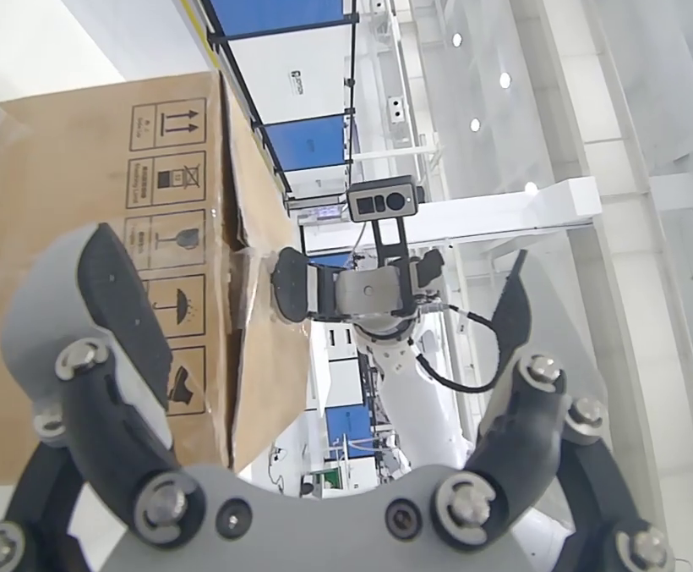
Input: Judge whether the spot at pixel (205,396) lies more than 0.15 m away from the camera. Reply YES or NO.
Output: YES.
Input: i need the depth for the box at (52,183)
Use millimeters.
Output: 227
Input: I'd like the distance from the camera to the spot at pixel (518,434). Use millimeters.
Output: 76
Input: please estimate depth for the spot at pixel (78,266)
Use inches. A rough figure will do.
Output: 3
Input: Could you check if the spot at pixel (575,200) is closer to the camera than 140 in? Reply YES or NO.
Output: NO.
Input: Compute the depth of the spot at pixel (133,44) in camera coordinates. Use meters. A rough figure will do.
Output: 1.59
